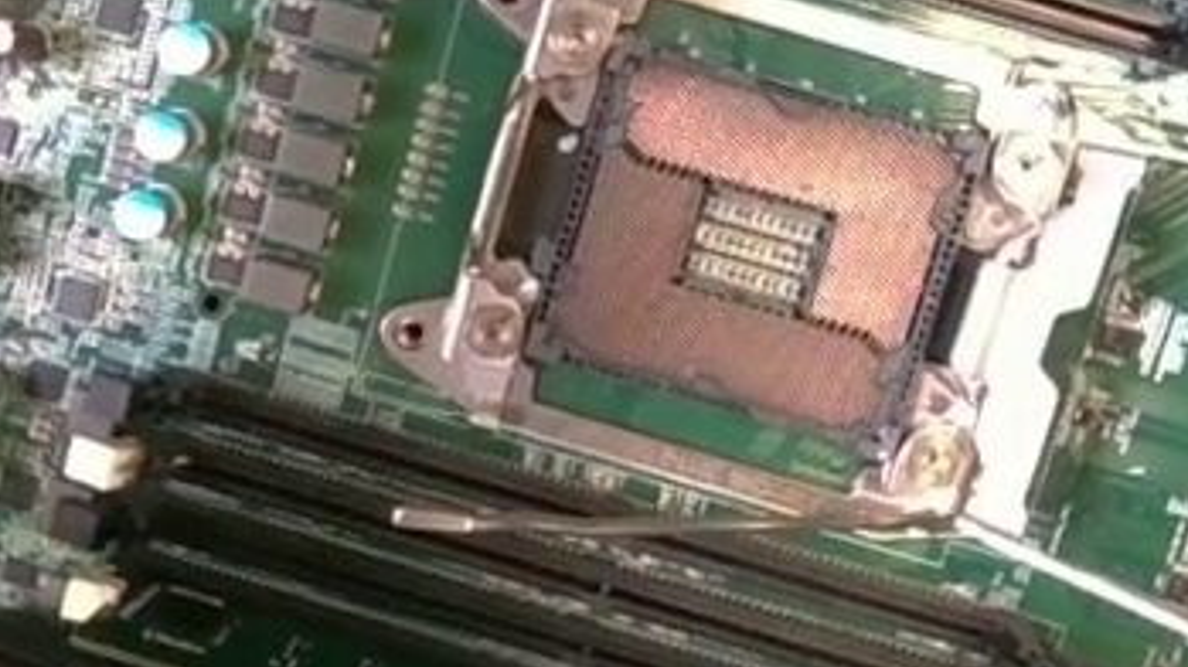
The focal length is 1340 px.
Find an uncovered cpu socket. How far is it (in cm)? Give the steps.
Position in the image: (726, 253)
Endpoints: (487, 168), (1050, 330)
Span in the image = sqrt((1050 - 487)**2 + (330 - 168)**2) = 586 px
Real span ~ 8.7 cm
Distance = focal length * real span / span in the image = 1340 * 8.7 / 586 = 19.9 cm
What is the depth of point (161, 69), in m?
0.214
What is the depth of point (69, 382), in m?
0.219
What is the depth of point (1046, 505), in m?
0.209
